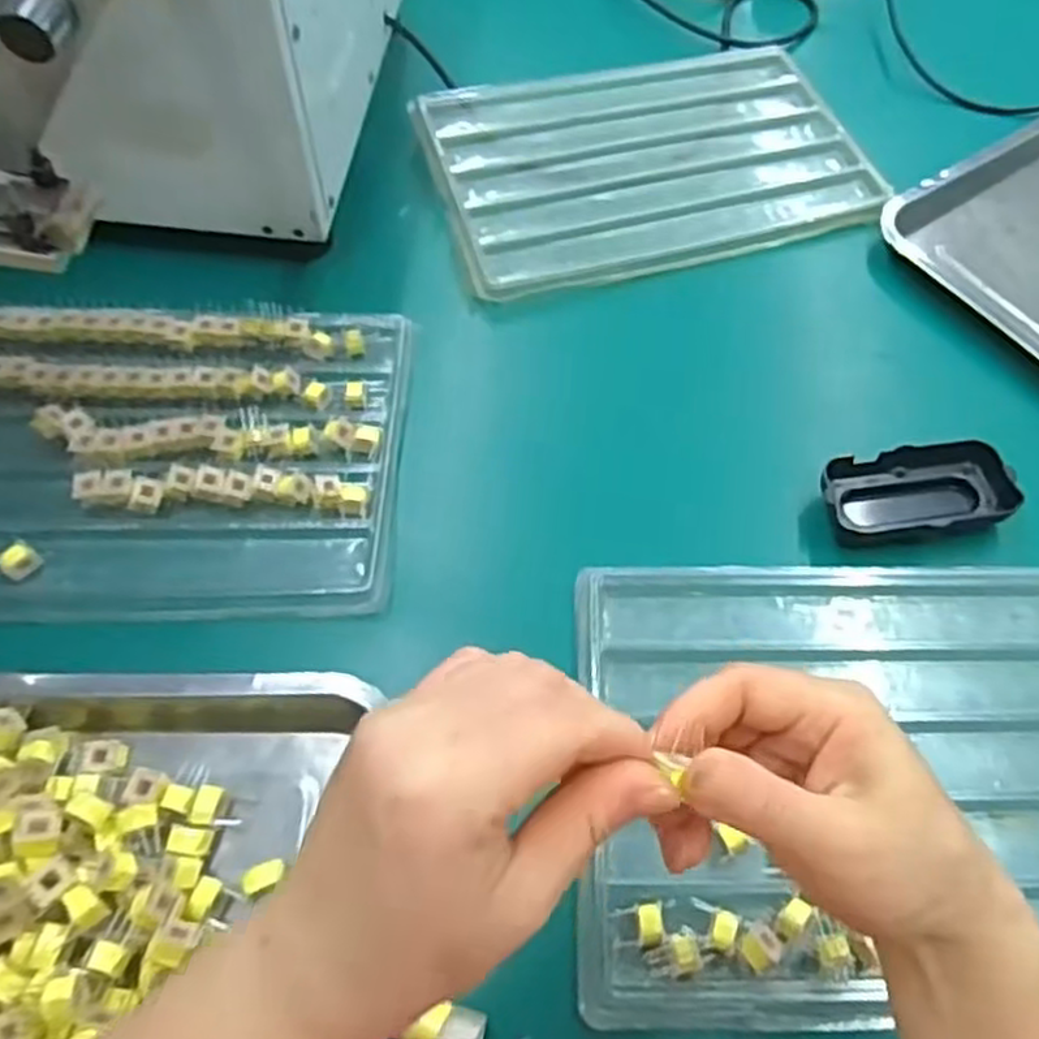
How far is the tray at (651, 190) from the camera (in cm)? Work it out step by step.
Opposite edges: (444, 199), (851, 136)
True size ≈ 31.9 cm
Size in pixels = √((851 - 444)² + (199 - 136)²) = 412 px
Focal length ≈ 870 px
Distance = focal length × true size / size in pixels = 870 × 31.9 / 412 = 67.4 cm
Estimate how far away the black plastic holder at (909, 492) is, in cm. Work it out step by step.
Opposite edges: (824, 504), (1014, 479)
True size ≈ 11.3 cm
Size in pixels = √((1014 - 824)² + (504 - 479)²) = 192 px
Distance = focal length × true size / size in pixels = 870 × 11.3 / 192 = 51.2 cm
